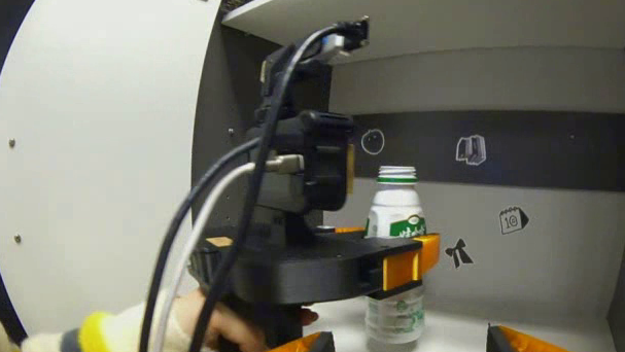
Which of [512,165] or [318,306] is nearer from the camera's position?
[512,165]

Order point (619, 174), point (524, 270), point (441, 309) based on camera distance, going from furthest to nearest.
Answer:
point (441, 309) > point (524, 270) > point (619, 174)

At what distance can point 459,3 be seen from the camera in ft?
0.94

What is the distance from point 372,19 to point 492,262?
397 mm

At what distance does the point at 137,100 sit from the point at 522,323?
557 millimetres

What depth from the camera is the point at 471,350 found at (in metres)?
0.28

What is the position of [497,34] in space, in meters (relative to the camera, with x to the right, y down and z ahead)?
(0.223, -0.213, 0.336)

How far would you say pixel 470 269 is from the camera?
1.302 feet

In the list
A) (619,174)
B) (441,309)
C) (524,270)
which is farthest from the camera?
(441,309)

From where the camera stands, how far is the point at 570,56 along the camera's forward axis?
30.1cm

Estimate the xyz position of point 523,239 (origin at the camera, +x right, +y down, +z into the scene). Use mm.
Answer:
(264, 93, 348)

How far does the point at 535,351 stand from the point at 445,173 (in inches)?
14.04

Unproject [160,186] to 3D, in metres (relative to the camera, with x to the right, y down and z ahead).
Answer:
(-0.180, 0.012, 0.355)

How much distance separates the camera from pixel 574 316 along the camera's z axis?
0.29 metres

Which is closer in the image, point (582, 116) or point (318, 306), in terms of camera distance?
point (582, 116)

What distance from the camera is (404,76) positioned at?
18.29 inches

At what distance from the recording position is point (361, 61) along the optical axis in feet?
1.70

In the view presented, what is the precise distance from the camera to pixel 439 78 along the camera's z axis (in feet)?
1.40

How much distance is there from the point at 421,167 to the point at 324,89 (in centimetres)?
23.8

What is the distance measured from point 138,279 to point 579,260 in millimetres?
539

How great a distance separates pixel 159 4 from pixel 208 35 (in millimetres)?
88

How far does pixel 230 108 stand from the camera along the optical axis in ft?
1.40
